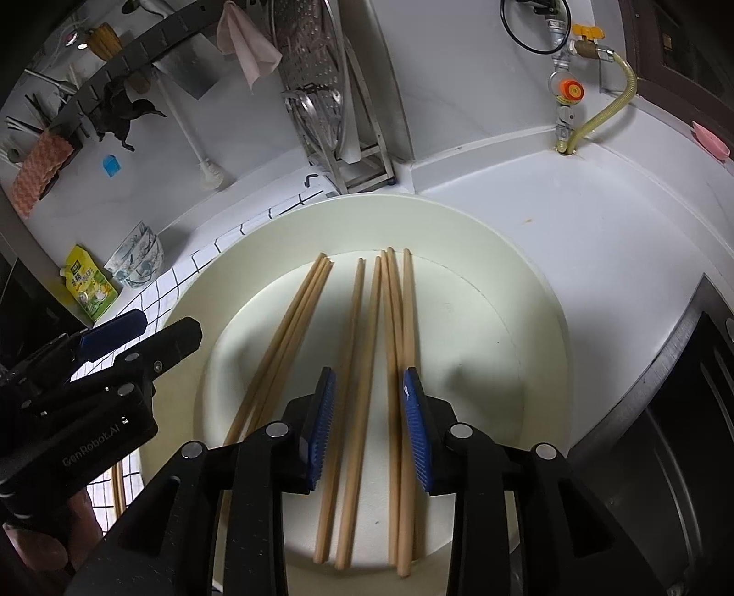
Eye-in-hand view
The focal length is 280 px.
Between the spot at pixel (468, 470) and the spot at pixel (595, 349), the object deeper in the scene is the spot at pixel (595, 349).
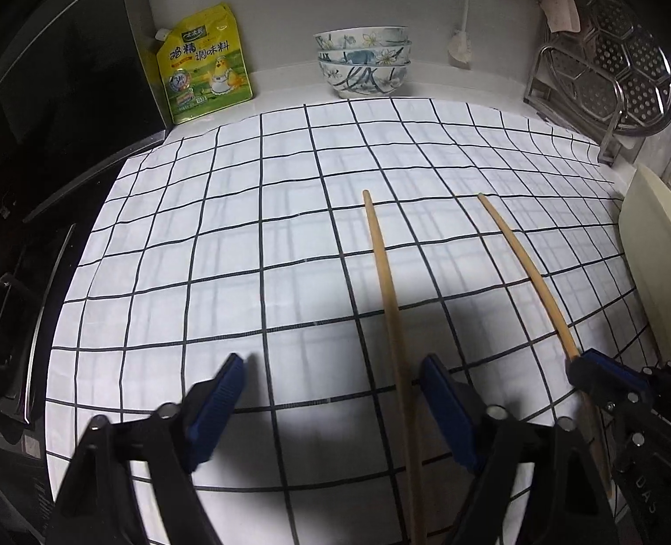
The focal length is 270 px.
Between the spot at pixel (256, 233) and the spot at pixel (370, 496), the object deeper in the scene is the spot at pixel (256, 233).
